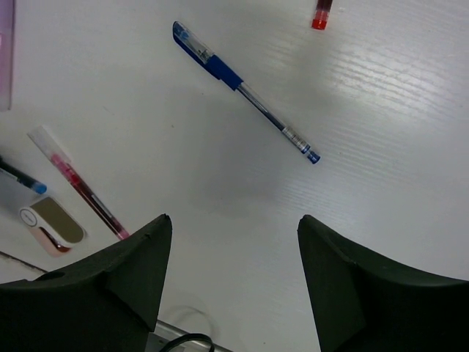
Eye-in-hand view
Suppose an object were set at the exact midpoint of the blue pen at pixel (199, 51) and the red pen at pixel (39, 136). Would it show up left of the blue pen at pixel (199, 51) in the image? yes
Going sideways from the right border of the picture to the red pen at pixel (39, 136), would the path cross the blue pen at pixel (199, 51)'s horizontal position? yes
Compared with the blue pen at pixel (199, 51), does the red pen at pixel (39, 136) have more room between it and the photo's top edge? yes
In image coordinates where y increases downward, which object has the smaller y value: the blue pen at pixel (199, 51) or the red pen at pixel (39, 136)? the blue pen
